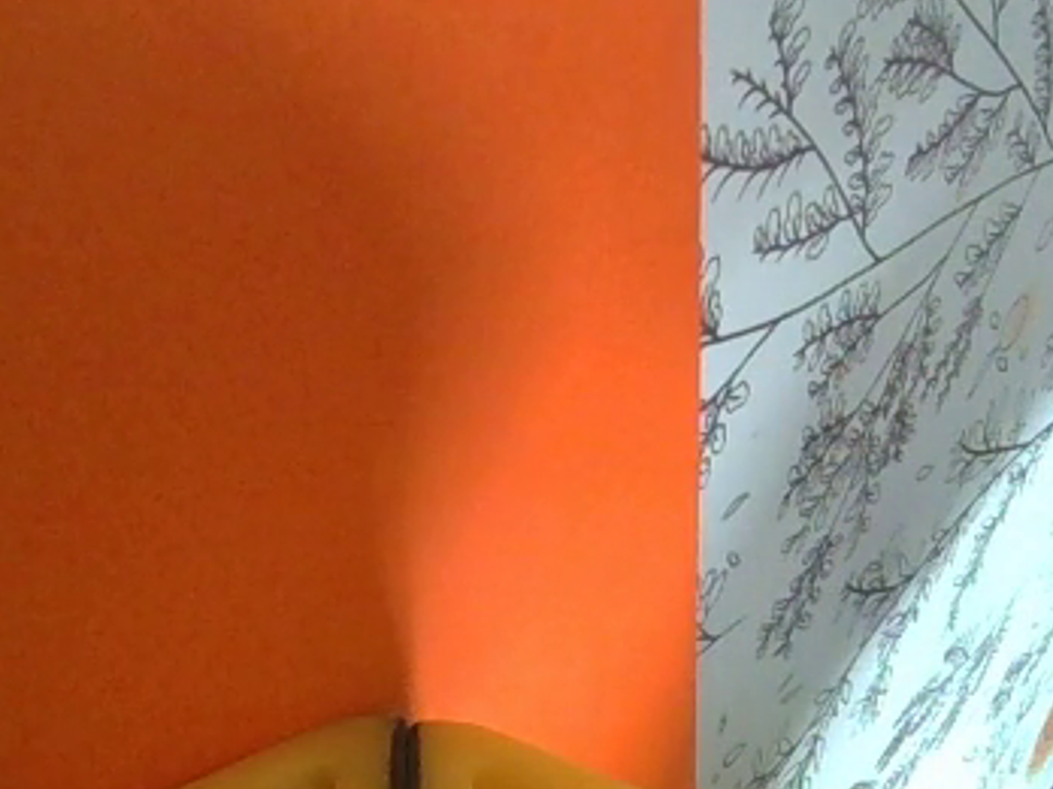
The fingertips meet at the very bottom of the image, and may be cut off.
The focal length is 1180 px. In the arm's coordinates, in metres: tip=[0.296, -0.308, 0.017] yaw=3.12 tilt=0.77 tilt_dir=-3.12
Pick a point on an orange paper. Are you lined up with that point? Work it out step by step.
Orange paper: at (89, 373)
Going straight down, the gripper lands at: (386, 766)
Gap right in the picture ≈ -0.023 m
Gap up in the picture ≈ 0.044 m
Picture right, in the arm's axes = (cos(yaw), sin(yaw)) = (cos(3.12), sin(3.12)) = (-1.000, 0.022)
Picture up, in the arm's axes = (-sin(yaw), cos(yaw)) = (-0.022, -1.000)
Move = gap right × picture right + gap up × picture up = -0.023 × (-1.000, 0.022) + 0.044 × (-0.022, -1.000) = (0.022, -0.045) m
New position = tip + move = (0.296, -0.308) + (0.022, -0.045) = (0.318, -0.353) m
Length of the move = √(0.022² + (-0.045)²) = 0.050 m
Lined up (within 0.02 m)? 0.050 ≥ 0.02, so no
